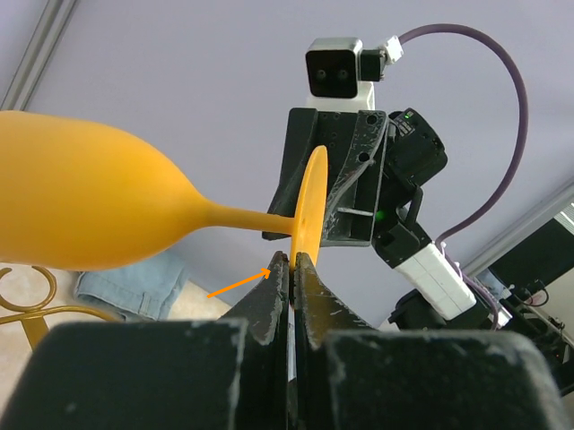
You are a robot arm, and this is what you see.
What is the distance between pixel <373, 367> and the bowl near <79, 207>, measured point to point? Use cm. 14.6 centimetres
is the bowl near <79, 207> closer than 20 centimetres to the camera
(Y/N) Y
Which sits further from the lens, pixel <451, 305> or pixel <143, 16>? Pixel <143, 16>
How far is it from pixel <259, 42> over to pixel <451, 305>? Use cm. 55.0 centimetres
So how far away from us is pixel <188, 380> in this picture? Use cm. 3.1 centimetres
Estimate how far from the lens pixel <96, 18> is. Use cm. 63.4 centimetres
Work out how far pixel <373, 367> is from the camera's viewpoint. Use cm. 3.1 centimetres
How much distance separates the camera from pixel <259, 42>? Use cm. 64.7 centimetres
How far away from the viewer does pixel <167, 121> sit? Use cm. 71.2 centimetres
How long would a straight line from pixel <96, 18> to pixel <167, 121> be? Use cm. 21.3 centimetres
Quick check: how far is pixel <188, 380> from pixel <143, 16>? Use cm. 75.7 centimetres
